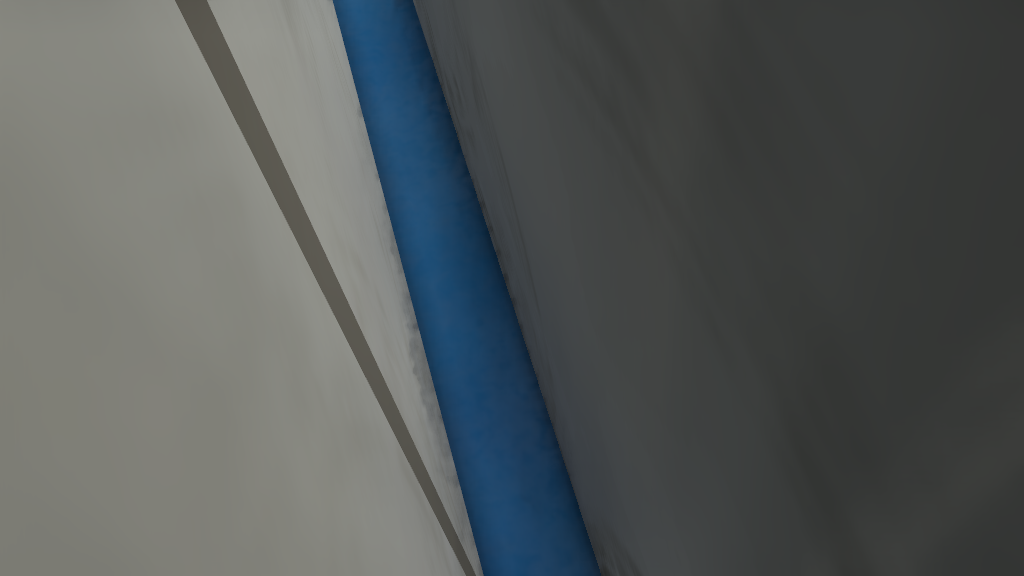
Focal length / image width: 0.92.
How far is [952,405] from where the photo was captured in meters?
0.212

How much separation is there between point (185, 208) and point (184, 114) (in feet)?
0.140

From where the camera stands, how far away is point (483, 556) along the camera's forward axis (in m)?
1.355

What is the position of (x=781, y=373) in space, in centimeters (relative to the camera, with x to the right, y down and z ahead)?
(9.2, 2.9, 32.2)

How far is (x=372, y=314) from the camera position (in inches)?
28.17

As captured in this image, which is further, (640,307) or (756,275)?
(640,307)

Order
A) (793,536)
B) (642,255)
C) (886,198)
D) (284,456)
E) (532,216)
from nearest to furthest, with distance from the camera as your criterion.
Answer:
(886,198)
(284,456)
(793,536)
(642,255)
(532,216)

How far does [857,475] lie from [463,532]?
2.941 feet

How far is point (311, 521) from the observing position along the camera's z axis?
282 mm

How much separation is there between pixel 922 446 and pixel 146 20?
0.229 metres

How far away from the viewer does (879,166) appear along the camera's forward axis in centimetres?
21.5

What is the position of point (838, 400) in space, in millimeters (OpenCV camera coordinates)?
(96, 33, 278)

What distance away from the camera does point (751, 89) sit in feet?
0.908

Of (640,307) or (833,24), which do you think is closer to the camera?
(833,24)

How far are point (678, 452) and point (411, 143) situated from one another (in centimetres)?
130.2

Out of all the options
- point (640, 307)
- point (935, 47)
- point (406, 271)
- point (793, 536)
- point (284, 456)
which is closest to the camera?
point (935, 47)

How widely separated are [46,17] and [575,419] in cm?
92.7

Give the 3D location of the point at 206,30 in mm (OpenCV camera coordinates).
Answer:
(-111, -94, 343)

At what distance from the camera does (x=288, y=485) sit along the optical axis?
265 millimetres

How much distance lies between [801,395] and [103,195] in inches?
8.73

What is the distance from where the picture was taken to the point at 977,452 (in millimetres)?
207

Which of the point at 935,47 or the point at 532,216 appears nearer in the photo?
the point at 935,47

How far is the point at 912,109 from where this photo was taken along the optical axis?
194mm
